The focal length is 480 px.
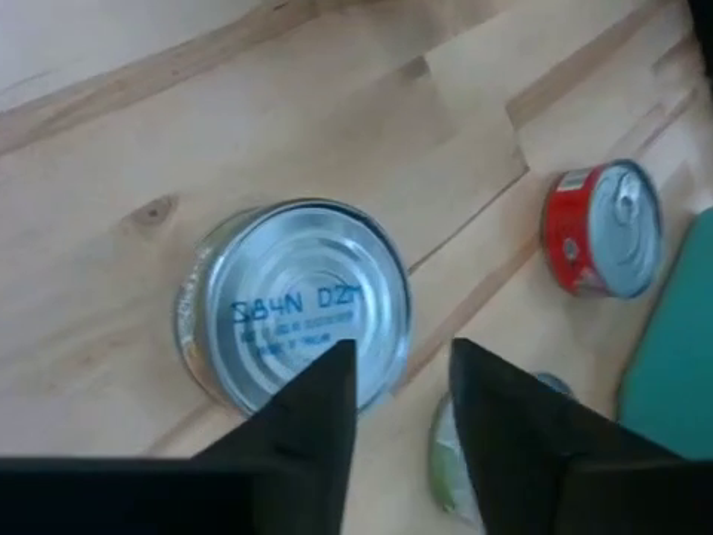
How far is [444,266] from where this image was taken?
0.812 ft

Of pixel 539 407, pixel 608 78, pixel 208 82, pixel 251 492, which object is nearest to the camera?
pixel 251 492

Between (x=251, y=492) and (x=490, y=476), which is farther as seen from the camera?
(x=490, y=476)

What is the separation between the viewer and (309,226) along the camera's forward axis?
168 millimetres

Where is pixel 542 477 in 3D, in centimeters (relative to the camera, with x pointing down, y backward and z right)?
(2.9, -6.5, 2.6)

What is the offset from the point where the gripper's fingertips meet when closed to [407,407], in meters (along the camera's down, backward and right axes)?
(0.048, -0.124, 0.013)

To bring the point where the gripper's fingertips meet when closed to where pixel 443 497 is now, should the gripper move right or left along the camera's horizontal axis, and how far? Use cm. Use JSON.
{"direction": "right", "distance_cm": 3.1}

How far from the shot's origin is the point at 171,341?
174 mm

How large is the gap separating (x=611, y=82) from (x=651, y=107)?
60mm

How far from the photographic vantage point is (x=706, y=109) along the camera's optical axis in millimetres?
429

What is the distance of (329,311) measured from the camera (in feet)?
0.564

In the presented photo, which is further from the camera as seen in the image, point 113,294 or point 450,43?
point 450,43

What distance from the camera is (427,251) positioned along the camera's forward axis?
0.241 m

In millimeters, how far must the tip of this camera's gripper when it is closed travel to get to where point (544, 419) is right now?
44

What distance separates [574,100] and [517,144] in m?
0.070

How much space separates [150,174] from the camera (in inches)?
6.71

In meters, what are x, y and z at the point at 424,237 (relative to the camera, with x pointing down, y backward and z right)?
(-0.015, -0.240, 0.034)

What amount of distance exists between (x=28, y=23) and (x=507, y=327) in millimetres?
252

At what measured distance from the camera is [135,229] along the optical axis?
0.168 meters

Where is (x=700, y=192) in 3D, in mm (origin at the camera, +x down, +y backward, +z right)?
(-67, -420, 306)

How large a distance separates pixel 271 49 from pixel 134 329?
0.121 m

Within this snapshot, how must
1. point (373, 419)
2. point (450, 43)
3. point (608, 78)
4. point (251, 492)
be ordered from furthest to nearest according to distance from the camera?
point (608, 78) → point (450, 43) → point (373, 419) → point (251, 492)

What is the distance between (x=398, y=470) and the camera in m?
0.230

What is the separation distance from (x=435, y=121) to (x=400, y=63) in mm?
33

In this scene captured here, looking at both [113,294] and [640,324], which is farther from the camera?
[640,324]

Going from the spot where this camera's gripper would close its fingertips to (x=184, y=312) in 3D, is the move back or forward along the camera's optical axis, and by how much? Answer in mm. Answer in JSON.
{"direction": "forward", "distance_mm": 64}
